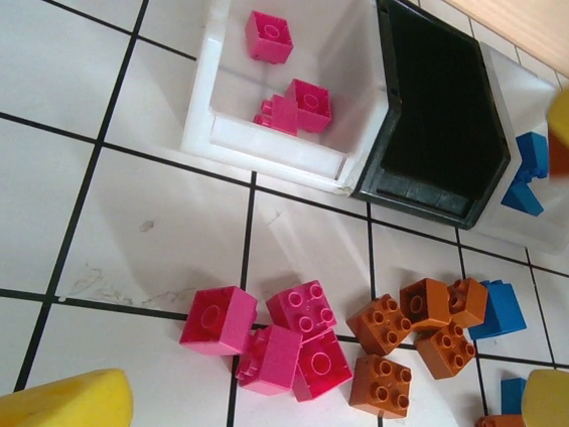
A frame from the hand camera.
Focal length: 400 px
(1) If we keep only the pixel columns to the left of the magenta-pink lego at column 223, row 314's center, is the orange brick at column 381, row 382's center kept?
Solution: no
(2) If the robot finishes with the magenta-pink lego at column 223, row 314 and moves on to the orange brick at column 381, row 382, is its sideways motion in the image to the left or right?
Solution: right
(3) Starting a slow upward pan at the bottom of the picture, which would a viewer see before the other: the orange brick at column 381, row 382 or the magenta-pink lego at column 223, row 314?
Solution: the orange brick
